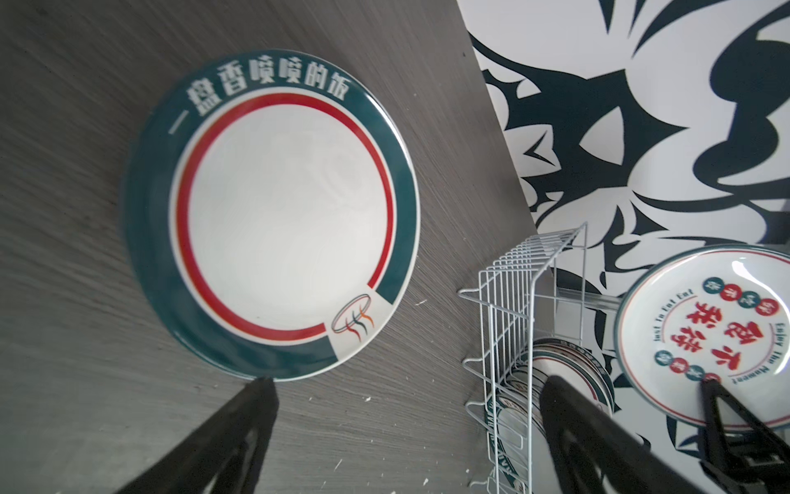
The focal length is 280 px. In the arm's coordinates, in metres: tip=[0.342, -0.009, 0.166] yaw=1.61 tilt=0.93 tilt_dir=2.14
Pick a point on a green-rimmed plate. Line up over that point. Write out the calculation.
Green-rimmed plate: pixel (270, 203)
Where the gripper would land: (262, 319)
Offset right in the picture ≈ 0.008 m
Offset up in the picture ≈ 0.068 m
Picture right, in the arm's axes = (cos(yaw), sin(yaw)) = (cos(1.61), sin(1.61)) = (-0.039, 0.999)
Picture up, in the arm's axes = (-sin(yaw), cos(yaw)) = (-0.999, -0.039)
Move = offset right × picture right + offset up × picture up = 0.008 × (-0.039, 0.999) + 0.068 × (-0.999, -0.039) = (-0.068, 0.005) m
Goal = tip + move = (0.342, -0.009) + (-0.068, 0.005) = (0.274, -0.004) m
Length of the move = √((-0.068)² + 0.005²) = 0.068 m
Lined up already (within 0.02 m)? 0.068 ≥ 0.02, so no
